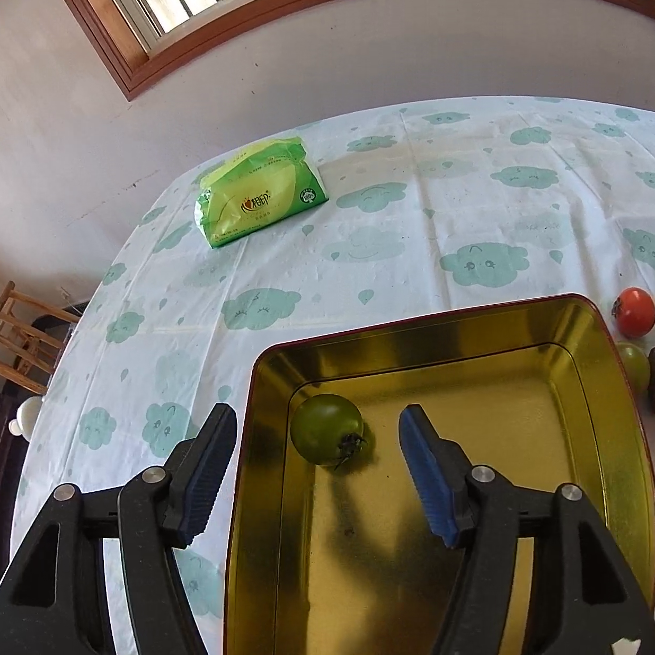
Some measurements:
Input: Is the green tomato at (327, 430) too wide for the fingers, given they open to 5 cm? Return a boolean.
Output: false
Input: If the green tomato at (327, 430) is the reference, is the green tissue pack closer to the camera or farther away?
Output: farther
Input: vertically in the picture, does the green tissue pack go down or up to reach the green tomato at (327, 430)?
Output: down
